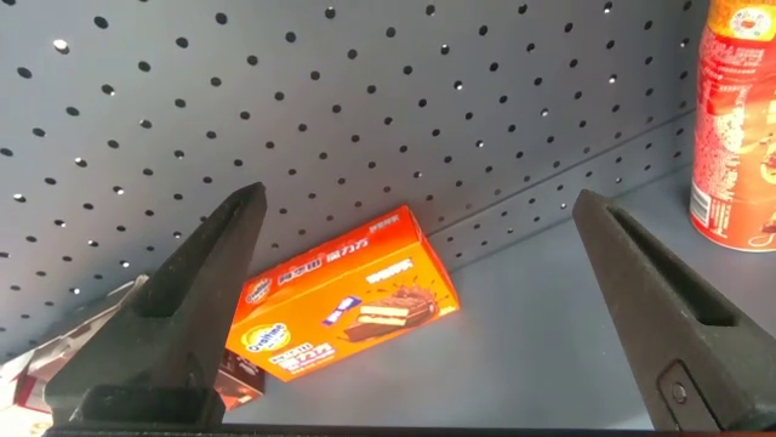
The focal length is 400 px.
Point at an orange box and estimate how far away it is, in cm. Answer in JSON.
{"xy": [361, 289], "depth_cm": 28.8}
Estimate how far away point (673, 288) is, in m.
0.087
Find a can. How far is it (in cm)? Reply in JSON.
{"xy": [734, 165], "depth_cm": 23.2}
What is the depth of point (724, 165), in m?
0.237
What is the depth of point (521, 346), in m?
0.292
